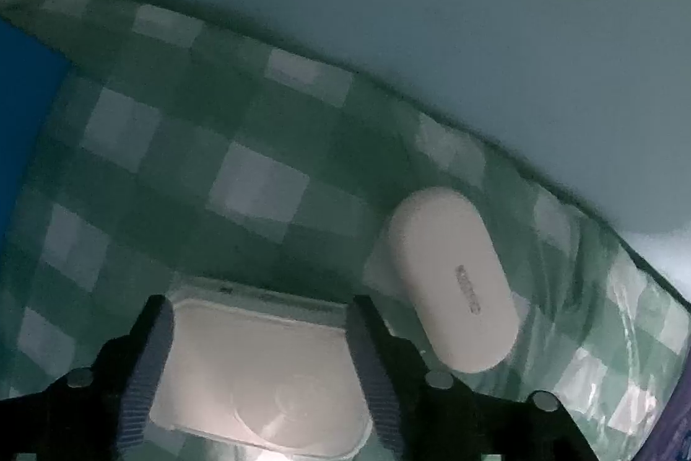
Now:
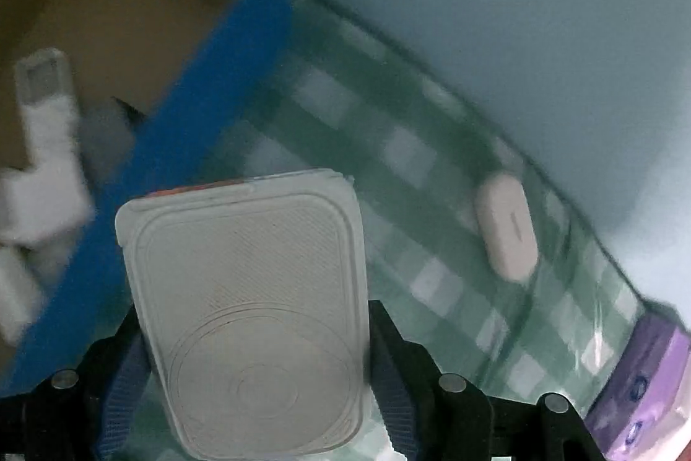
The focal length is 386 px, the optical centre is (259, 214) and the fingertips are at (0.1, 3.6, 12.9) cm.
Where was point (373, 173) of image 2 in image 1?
[201, 230]
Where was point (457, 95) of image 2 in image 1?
[336, 63]
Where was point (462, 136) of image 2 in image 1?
[352, 137]
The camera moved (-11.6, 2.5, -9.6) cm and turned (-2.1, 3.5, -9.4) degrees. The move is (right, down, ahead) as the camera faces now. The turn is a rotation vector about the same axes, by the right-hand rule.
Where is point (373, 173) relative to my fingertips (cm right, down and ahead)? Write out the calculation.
In image 1: (201, 230)
Lens distortion: small
Corrected for the turn = (201, 230) rotated by (2.1, -3.5, 9.4) degrees = (176, 204)
Shift in x = 176 - 373 = -197 px
Pixels from centre = 176 - 259 = -83 px
Depth = (focal length · move right - pixels from centre · move ahead) / shift = (386 · (-11.6) - (-83) · (-9.6)) / (-197) = (-4477.6 - 796.8) / (-197) = -5274.4 / (-197) = 26.8 cm
Right of the camera ≈ 8.2 cm
Down from the camera ≈ -3.0 cm
From the fingertips = (right, down, depth) - fingertips = (8.2, -3.0, 26.8) - (0.1, 3.6, 12.9) = (8.1, -6.6, 13.9) cm
Between the fingers? no
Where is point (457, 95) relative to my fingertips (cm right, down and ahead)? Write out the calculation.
In image 1: (336, 63)
Lens distortion: too large to triangulate
Depth by eye ≈ 24.3 cm
Right of the camera ≈ 14.4 cm
Down from the camera ≈ -8.7 cm
From the fingertips = (right, down, depth) - fingertips = (14.4, -8.7, 24.3) - (0.1, 3.6, 12.9) = (14.3, -12.3, 11.4) cm
Between the fingers? no
